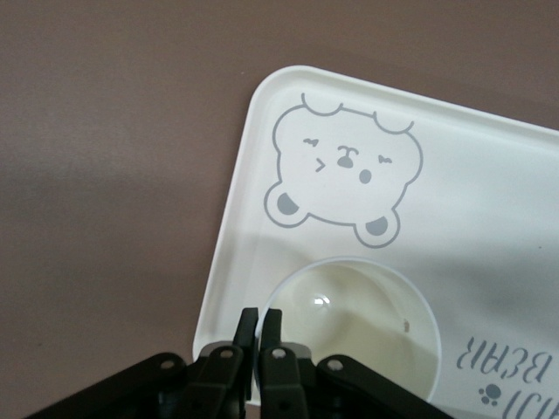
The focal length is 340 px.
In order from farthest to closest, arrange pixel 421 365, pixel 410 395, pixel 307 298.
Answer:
1. pixel 307 298
2. pixel 421 365
3. pixel 410 395

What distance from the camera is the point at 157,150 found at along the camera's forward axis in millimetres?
227

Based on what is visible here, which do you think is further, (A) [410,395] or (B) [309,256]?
(B) [309,256]

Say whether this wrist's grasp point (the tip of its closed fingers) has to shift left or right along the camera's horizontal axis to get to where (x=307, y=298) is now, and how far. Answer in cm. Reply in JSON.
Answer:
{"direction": "right", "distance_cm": 2.7}

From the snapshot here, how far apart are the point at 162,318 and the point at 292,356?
0.14 metres

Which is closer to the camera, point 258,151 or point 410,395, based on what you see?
point 410,395

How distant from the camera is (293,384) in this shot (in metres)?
0.10

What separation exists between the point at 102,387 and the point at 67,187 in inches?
6.70

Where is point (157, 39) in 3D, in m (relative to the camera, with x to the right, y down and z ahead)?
(-0.084, -0.117, 0.226)

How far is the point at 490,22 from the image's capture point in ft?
0.76

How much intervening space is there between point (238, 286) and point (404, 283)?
11.1 centimetres

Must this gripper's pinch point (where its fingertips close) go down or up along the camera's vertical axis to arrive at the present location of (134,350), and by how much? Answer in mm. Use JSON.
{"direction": "down", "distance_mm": 32}

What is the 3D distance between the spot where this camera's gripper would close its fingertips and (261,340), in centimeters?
3.4

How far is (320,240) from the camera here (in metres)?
0.23

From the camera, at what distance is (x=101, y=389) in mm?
98

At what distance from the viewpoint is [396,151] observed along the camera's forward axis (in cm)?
22.9

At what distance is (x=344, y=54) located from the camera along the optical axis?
230 mm

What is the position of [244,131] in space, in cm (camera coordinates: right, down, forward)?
(-2.4, -5.2, 21.7)

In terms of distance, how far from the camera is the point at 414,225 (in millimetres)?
231

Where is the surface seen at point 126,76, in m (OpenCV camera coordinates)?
(-0.105, -0.092, 0.226)

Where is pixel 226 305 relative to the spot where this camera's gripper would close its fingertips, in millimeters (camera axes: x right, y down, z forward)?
(-27, -1, 63)

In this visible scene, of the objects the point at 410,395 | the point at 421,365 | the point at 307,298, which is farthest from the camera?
the point at 307,298

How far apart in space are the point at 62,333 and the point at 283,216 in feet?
0.56

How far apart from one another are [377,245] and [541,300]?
123mm

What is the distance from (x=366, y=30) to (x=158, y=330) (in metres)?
0.25

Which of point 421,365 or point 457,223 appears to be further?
point 457,223

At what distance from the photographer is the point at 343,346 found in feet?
0.69
